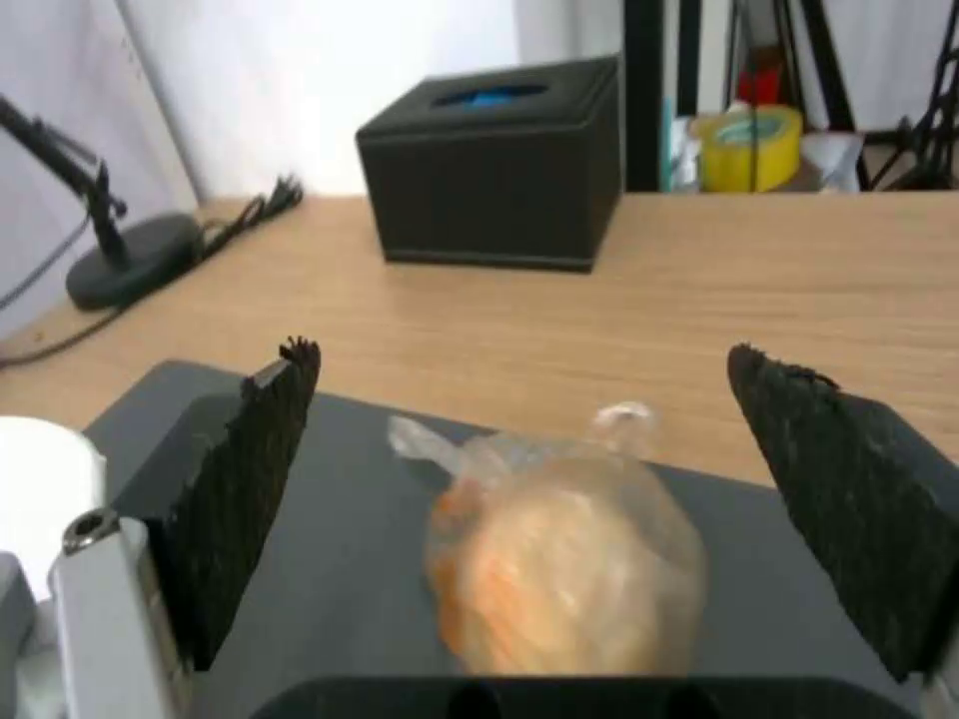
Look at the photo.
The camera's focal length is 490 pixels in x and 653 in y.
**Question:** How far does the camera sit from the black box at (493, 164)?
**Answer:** It's roughly 385 mm from the lens.

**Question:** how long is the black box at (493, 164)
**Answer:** Around 228 mm long.

